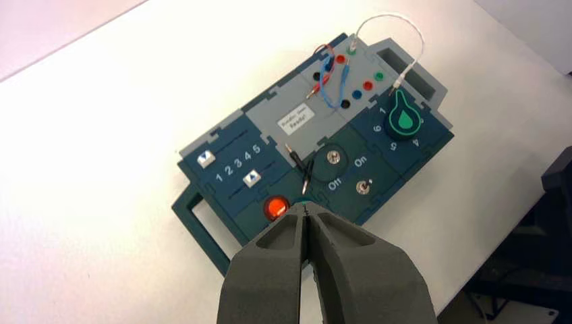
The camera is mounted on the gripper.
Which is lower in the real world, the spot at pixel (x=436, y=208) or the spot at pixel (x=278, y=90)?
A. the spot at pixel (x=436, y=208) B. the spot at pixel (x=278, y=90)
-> A
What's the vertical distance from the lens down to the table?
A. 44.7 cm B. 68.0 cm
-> A
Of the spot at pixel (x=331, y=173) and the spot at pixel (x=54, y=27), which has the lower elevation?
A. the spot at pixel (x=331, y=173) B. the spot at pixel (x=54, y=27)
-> B
